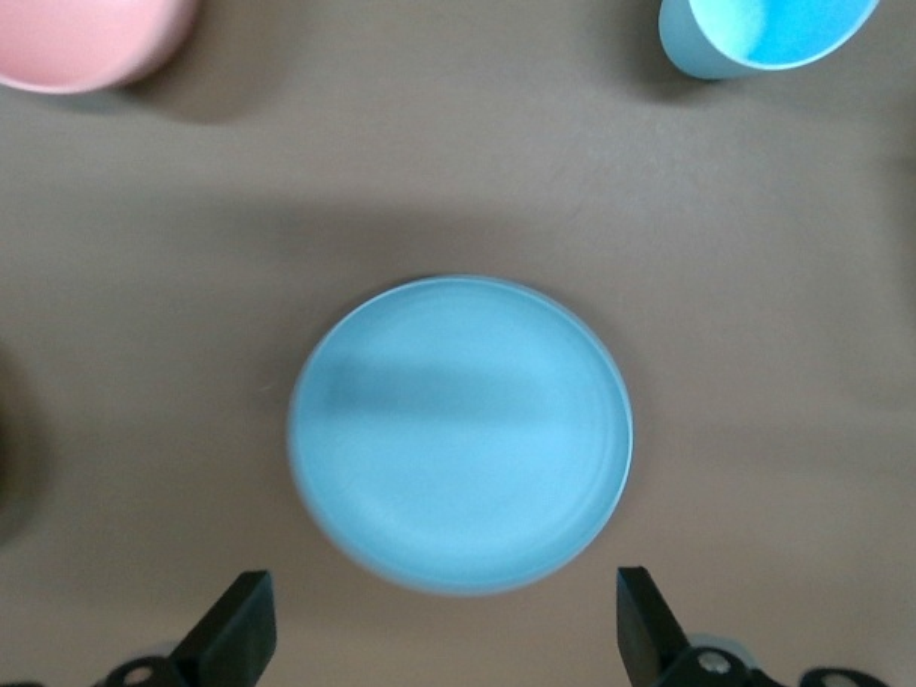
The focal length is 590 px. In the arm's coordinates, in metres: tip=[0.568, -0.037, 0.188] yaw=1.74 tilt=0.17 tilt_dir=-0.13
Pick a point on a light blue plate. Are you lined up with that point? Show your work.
Light blue plate: pixel (460, 425)
Spot straight below the gripper: (480, 375)
Gap right in the picture ≈ -0.012 m
Gap up in the picture ≈ -0.031 m
Picture right, in the arm's axes = (cos(yaw), sin(yaw)) = (cos(1.74), sin(1.74)) = (-0.168, 0.986)
Picture up, in the arm's axes = (-sin(yaw), cos(yaw)) = (-0.986, -0.168)
Move = gap right · picture right + gap up · picture up = -0.012 · (-0.168, 0.986) + (-0.031) · (-0.986, -0.168) = (0.033, -0.007) m
Goal = tip + move = (0.568, -0.037) + (0.033, -0.007) = (0.601, -0.044) m
Distance to move = √(0.033² + (-0.007)²) = 0.034 m
Lined up (within 0.02 m)? 0.034 ≥ 0.02, so no
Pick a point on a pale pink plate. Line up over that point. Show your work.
Pale pink plate: pixel (62, 45)
Spot straight below the gripper: (480, 375)
Gap right in the picture ≈ -0.209 m
Gap up in the picture ≈ 0.180 m
Picture right, in the arm's axes = (cos(yaw), sin(yaw)) = (cos(1.74), sin(1.74)) = (-0.168, 0.986)
Picture up, in the arm's axes = (-sin(yaw), cos(yaw)) = (-0.986, -0.168)
Move = gap right · picture right + gap up · picture up = -0.209 · (-0.168, 0.986) + 0.180 · (-0.986, -0.168) = (-0.142, -0.236) m
Goal = tip + move = (0.568, -0.037) + (-0.142, -0.236) = (0.426, -0.273) m
Distance to move = √((-0.142)² + (-0.236)²) = 0.275 m
Already lined up (within 0.02 m)? 0.275 ≥ 0.02, so no
